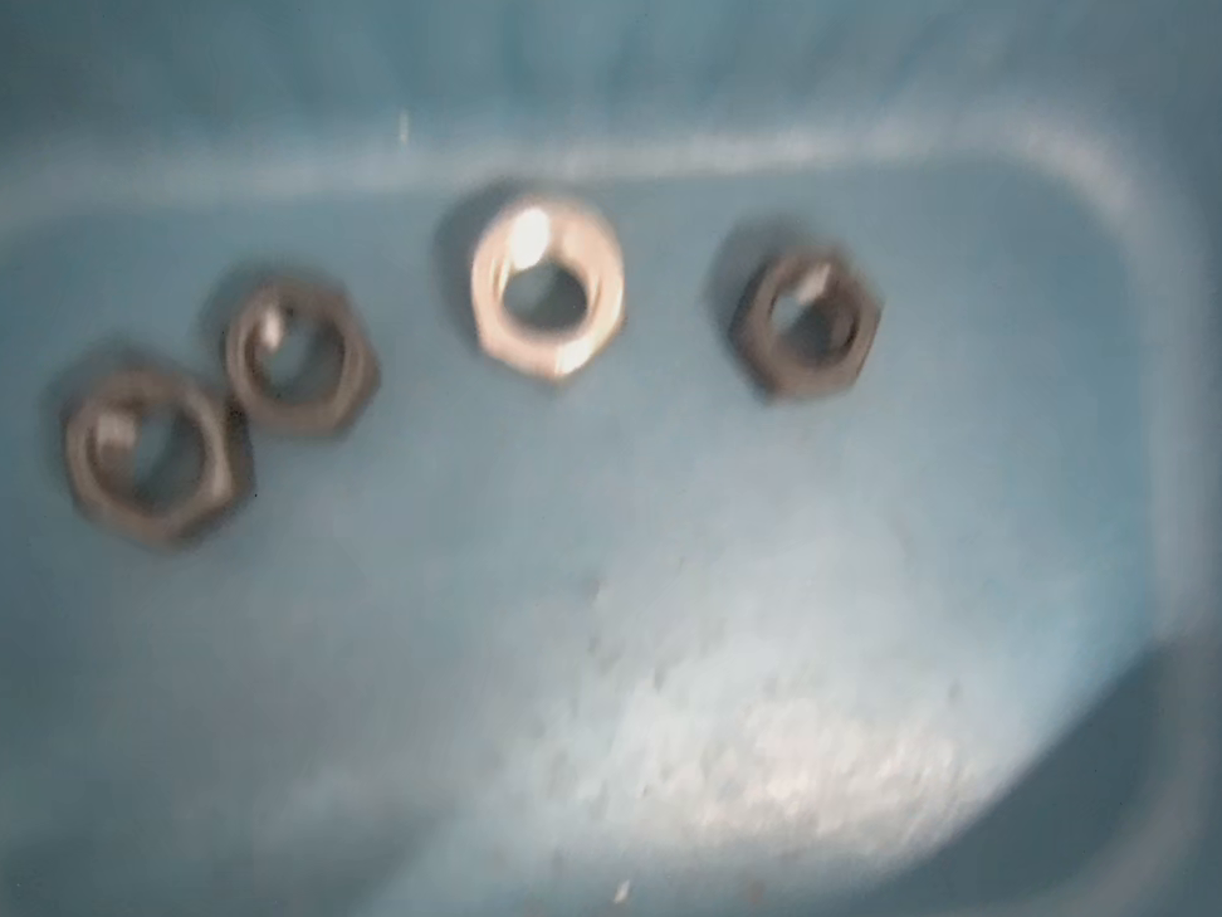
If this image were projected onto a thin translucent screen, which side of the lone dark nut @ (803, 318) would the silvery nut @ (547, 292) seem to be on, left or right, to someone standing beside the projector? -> left
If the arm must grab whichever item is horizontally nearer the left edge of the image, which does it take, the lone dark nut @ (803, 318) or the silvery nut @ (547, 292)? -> the silvery nut
